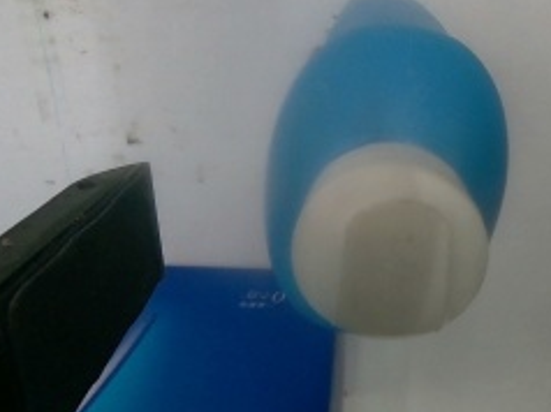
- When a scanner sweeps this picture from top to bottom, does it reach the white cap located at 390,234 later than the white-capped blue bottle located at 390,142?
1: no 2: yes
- 2: yes
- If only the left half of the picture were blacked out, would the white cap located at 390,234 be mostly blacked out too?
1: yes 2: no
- 2: no
